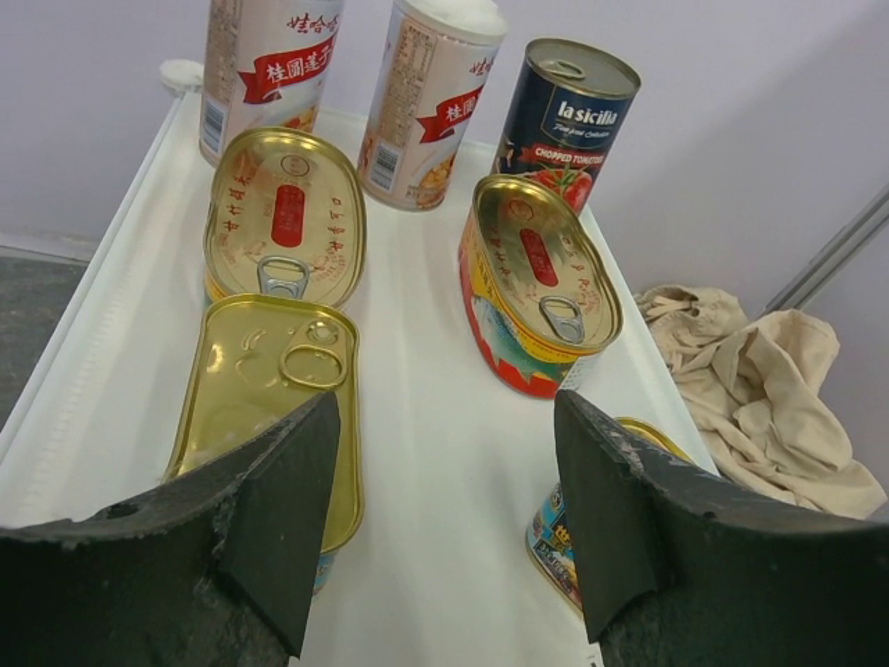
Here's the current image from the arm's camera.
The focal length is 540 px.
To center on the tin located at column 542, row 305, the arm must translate right.
